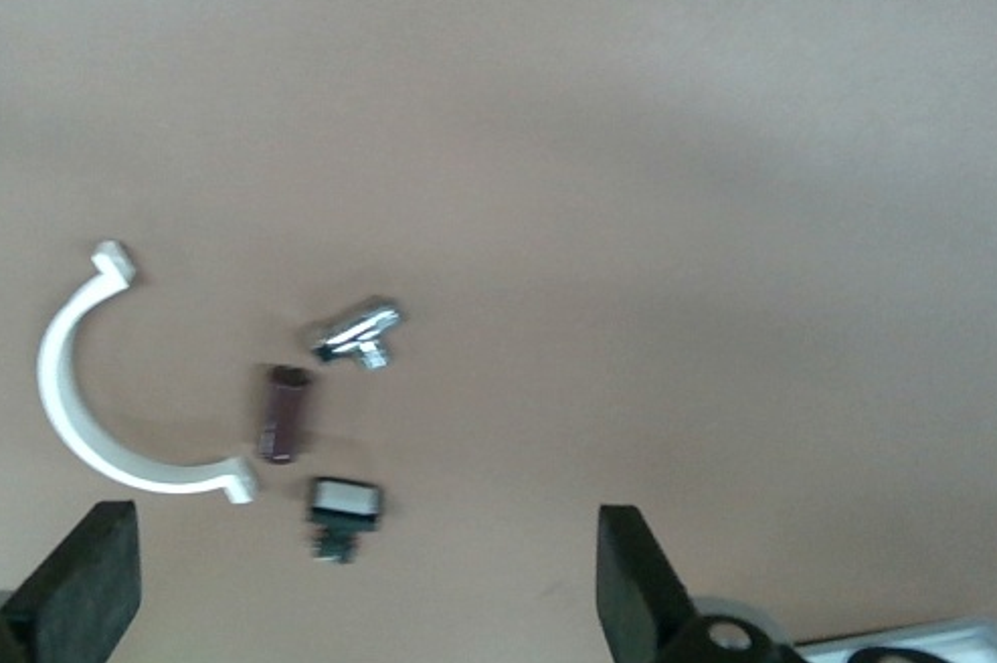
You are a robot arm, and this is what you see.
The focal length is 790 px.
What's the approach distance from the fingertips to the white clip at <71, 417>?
35.3 centimetres.
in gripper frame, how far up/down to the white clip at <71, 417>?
7.9 centimetres down.
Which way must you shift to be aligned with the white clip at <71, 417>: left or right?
Left.
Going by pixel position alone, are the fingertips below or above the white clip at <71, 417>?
Below.
